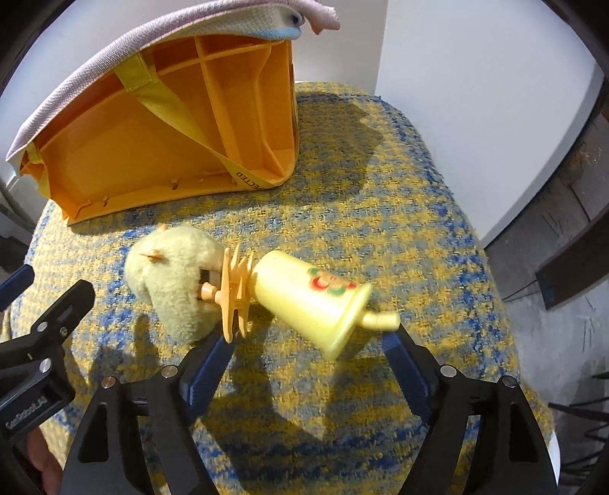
Camera-to-point (313, 325) range? Roughly 93 millimetres from the viewpoint.
I'm wondering how far point (313, 325) is from point (494, 345). Straight line: 124 millimetres.
What's the camera depth reading for point (344, 334)? Maybe 87 millimetres.
Compute the depth of point (494, 345) in camera coordinates. 106 millimetres.
Which one is more in the foreground, point (433, 188) or point (163, 330)? That would be point (163, 330).
Estimate the extra distance from the camera to point (423, 187) compared with point (259, 328). Approximately 40 millimetres.
